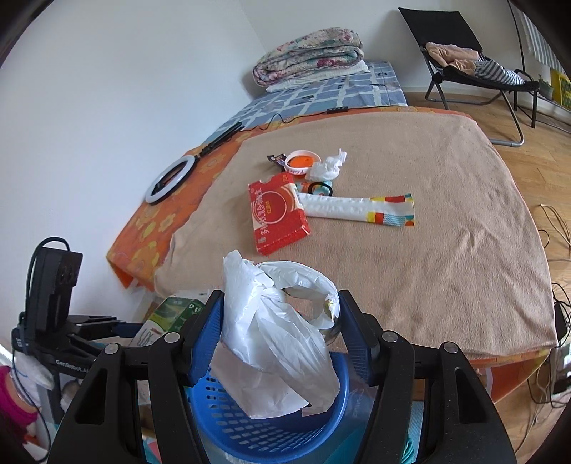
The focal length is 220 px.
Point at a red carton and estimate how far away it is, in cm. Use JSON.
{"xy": [278, 215], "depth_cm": 31.9}
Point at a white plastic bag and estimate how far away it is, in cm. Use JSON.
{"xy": [270, 361], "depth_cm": 9.5}
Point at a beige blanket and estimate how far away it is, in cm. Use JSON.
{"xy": [464, 276], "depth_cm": 18.4}
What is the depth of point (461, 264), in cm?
19.3
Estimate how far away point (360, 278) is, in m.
0.24
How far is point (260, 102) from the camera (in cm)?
116.8
